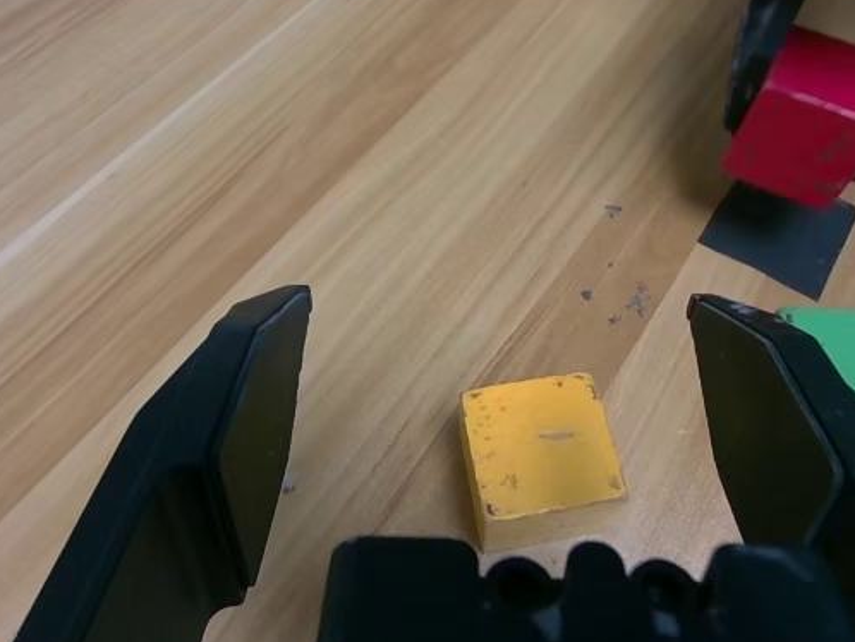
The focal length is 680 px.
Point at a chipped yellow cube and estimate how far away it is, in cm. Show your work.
Position in the image: (543, 450)
Edges: (528, 380), (557, 538)
Span in the image = √((557 - 528)² + (538 - 380)²) = 161 px
Physical span ≈ 4.6 cm
Distance = focal length · physical span / span in the image = 680 · 4.6 / 161 = 19.4 cm
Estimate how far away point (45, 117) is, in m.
0.30
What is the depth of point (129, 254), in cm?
26.0
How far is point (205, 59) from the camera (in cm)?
31.8
